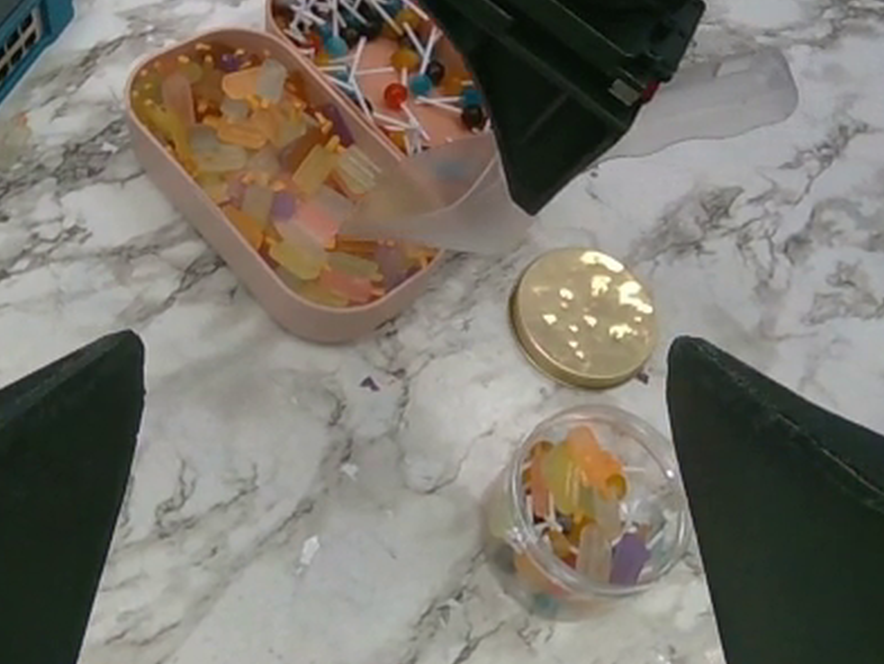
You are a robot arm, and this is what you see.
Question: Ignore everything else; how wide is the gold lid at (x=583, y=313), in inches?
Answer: 3.2 inches

